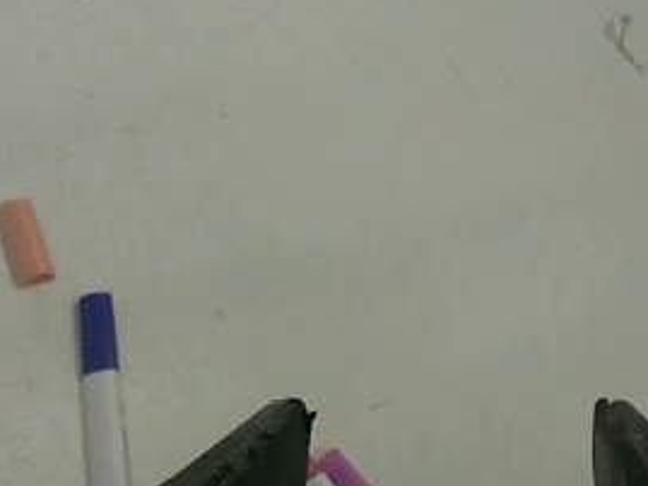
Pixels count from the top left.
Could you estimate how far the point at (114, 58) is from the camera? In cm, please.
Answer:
42.1 centimeters
